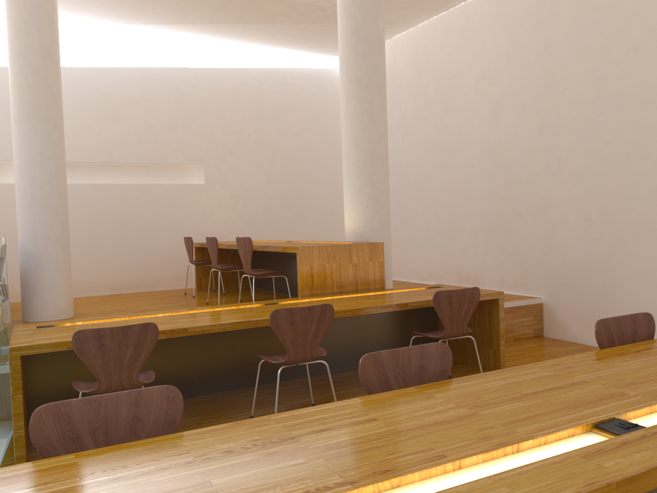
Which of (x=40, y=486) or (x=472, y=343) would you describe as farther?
(x=472, y=343)

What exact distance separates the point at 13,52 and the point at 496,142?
4.64 m

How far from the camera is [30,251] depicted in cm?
504

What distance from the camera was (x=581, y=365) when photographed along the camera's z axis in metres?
2.01

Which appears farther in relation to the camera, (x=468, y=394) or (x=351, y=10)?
(x=351, y=10)

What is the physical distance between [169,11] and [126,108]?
55.5 inches

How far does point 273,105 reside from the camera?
26.5 ft

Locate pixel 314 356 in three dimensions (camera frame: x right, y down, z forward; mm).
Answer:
(-81, 619, 3202)

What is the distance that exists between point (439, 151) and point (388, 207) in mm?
1878

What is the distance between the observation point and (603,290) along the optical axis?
191 inches

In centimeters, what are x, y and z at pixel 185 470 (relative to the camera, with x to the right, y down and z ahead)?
(-32, 49, 125)

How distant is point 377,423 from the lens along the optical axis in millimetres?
1502

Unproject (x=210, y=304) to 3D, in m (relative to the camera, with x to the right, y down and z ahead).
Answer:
(-1.21, 0.59, 5.81)

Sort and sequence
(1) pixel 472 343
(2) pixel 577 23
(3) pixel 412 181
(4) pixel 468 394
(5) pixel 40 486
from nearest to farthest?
(5) pixel 40 486
(4) pixel 468 394
(1) pixel 472 343
(2) pixel 577 23
(3) pixel 412 181

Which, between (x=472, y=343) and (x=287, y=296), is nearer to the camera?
(x=472, y=343)

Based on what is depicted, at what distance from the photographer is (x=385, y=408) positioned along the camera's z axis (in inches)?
63.8

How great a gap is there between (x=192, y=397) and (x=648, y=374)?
9.43ft

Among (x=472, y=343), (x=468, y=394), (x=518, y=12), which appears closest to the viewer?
(x=468, y=394)

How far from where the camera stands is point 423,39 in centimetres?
689

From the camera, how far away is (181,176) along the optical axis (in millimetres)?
7708

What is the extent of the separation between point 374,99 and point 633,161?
2189 mm

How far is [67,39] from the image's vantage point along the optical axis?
6.95 metres

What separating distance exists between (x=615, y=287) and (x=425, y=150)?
2940 millimetres
